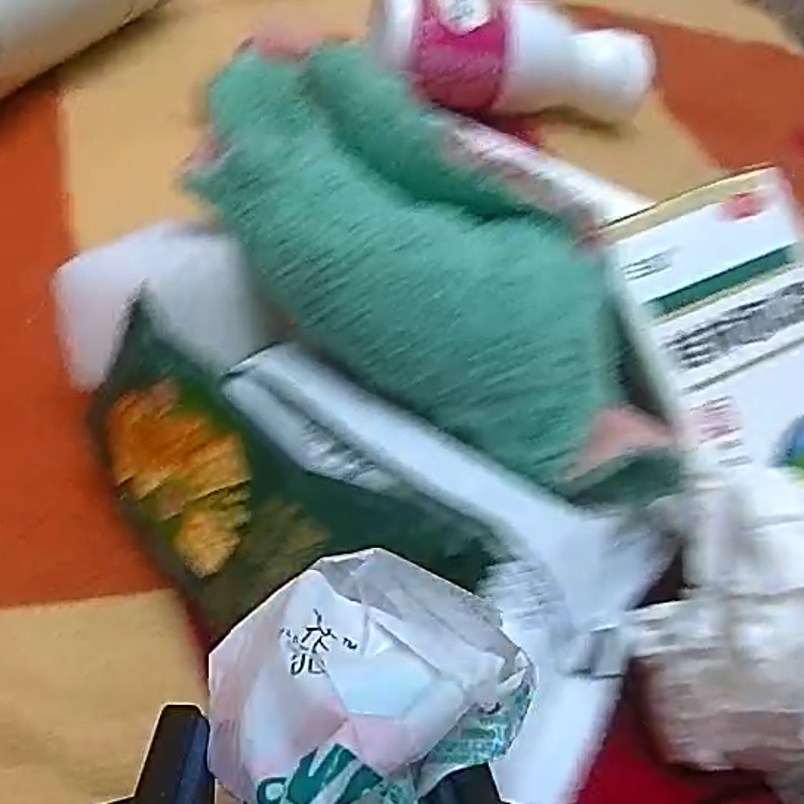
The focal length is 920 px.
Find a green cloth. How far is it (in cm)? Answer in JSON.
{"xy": [415, 264], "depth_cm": 17.7}
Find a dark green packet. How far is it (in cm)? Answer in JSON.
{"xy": [208, 471], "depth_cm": 17.5}
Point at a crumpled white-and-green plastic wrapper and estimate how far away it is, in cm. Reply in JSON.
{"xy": [356, 723], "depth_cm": 10.0}
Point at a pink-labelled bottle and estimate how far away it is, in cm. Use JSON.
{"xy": [504, 49], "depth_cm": 30.2}
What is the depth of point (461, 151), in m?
0.18
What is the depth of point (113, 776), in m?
0.17
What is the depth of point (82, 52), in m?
0.33
